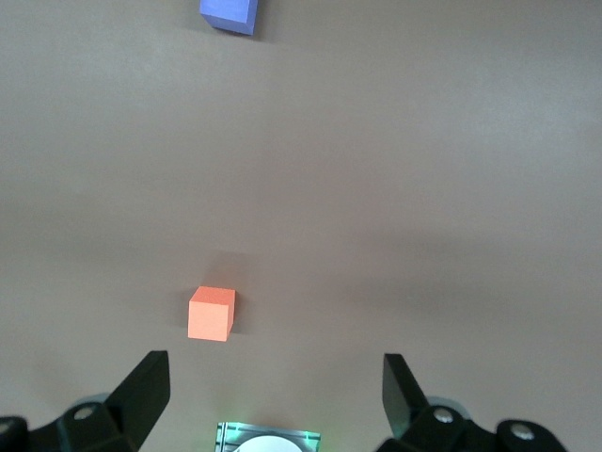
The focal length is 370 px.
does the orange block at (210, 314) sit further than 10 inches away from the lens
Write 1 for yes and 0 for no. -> 1
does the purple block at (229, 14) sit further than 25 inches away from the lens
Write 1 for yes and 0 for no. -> 0
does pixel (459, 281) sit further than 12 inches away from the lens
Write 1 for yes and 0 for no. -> 1
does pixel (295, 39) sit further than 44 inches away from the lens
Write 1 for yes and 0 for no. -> 0
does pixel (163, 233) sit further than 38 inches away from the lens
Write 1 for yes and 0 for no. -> 0
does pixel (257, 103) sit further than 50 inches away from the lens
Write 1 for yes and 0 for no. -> 0
